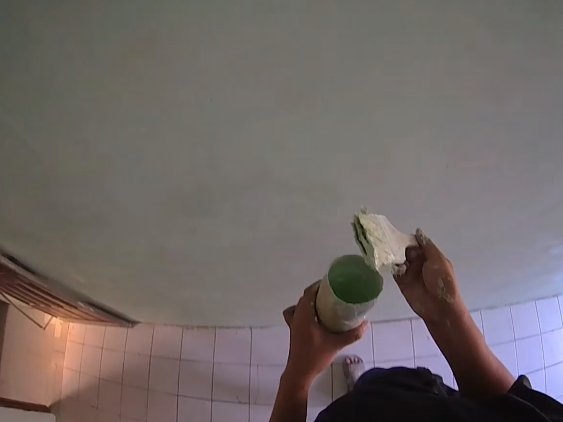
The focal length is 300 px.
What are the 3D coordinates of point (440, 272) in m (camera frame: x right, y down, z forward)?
(0.206, 0.075, 0.342)

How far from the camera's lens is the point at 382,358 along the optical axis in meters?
1.328

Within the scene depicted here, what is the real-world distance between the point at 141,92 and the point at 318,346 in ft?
1.782

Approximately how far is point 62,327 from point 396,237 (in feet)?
8.224

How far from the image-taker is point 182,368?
1450mm

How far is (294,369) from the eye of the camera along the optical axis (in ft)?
1.300

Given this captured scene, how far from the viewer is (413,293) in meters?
0.374

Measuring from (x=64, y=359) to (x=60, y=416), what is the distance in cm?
46.0

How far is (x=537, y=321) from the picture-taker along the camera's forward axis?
1145 mm

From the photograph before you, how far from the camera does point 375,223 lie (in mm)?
345

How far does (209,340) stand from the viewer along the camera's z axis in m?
1.529

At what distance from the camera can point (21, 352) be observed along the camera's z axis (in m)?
1.621

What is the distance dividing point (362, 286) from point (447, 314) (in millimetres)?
164

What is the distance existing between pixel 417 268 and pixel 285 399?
0.279 meters

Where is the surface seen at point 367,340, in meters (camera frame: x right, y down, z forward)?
(0.434, 0.642, 1.350)

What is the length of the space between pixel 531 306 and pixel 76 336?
3.049 meters

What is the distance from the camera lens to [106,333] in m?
1.682

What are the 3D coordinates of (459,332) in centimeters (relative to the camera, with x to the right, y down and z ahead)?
(24.1, 15.8, 32.3)
